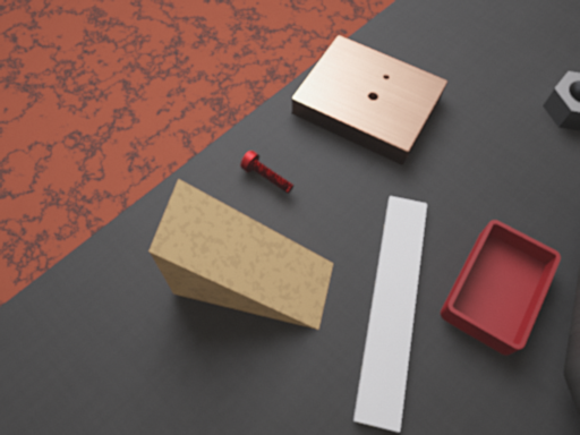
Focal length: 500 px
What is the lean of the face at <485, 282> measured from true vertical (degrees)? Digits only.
90
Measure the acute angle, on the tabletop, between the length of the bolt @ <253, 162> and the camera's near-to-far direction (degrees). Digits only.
54
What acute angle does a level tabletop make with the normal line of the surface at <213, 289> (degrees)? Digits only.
0
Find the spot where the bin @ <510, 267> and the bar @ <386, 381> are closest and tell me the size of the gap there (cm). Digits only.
1.7
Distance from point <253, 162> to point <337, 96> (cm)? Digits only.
8.1
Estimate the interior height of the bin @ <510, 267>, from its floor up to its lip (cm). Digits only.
1.5
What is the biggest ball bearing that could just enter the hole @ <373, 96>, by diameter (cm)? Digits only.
0.9
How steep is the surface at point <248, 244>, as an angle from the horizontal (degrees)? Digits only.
35
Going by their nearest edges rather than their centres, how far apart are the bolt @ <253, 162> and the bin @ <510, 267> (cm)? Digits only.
12.4
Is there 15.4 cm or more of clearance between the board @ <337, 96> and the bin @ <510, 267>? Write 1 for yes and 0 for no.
0
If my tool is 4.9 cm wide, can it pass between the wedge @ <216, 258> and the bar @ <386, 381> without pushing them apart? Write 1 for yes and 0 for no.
0
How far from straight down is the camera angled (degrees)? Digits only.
27
